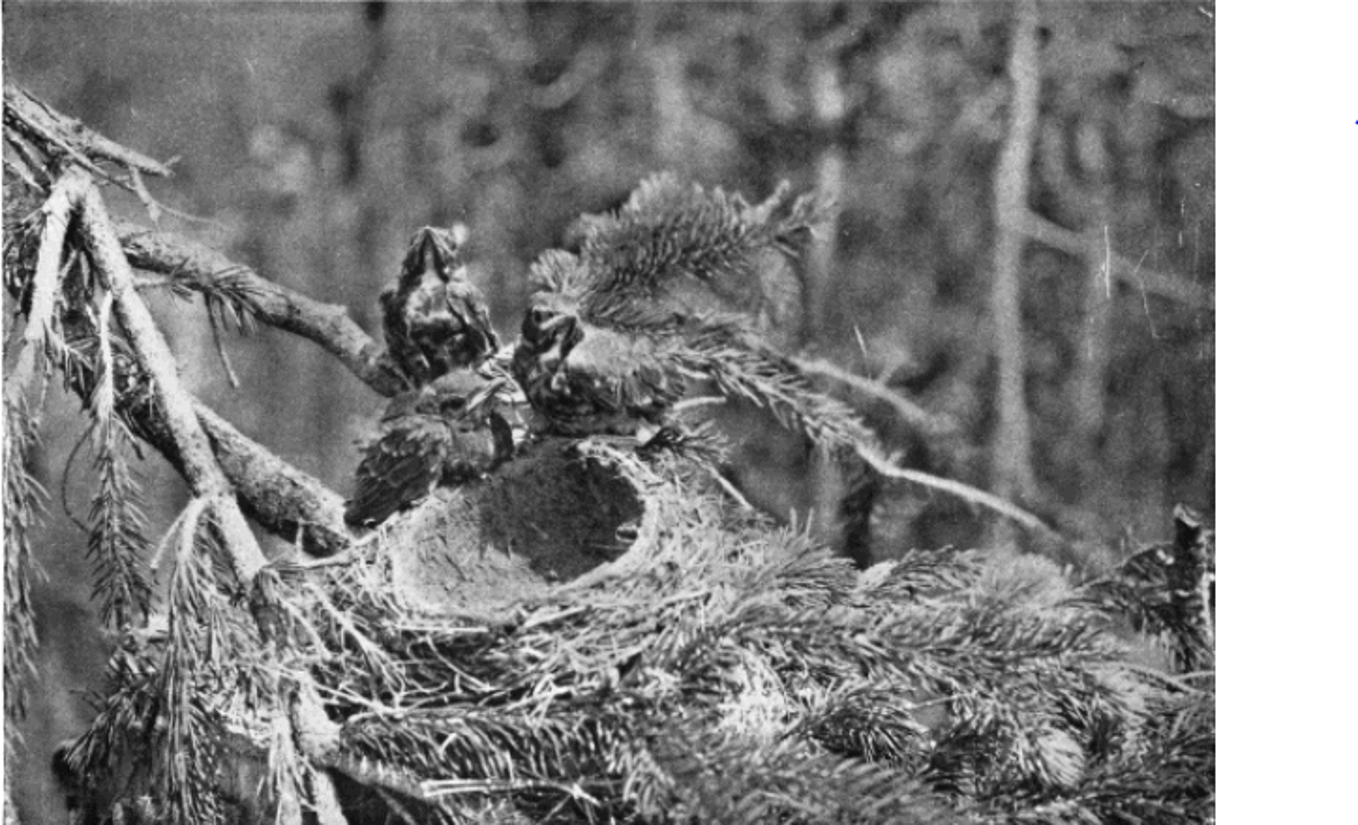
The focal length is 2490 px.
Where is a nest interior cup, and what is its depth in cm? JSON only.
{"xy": [513, 533], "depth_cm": 94.3}
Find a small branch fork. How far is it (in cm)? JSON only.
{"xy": [162, 377], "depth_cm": 95.9}
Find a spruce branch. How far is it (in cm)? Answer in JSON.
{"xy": [117, 505], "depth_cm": 95.9}
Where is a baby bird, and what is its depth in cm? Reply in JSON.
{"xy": [430, 447], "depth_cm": 95.1}
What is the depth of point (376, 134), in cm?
96.2
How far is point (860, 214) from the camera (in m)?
0.952
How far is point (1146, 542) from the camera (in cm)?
95.2
